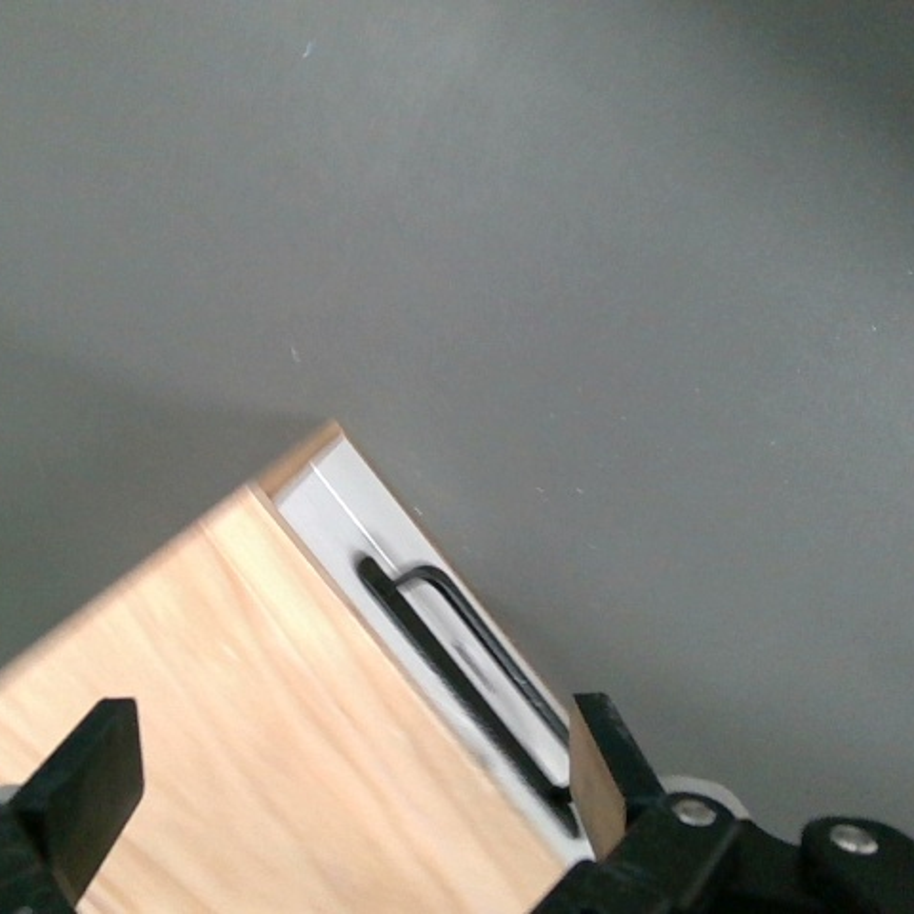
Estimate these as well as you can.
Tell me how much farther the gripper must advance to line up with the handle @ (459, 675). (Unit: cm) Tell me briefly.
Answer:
About 23 cm, forward only.
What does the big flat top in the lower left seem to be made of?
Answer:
It seems to be made of light-coloured wood.
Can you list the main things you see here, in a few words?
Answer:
Wooden cabinet, drawer with handle, gripper fingers, grey surface
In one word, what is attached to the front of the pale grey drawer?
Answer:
Handle
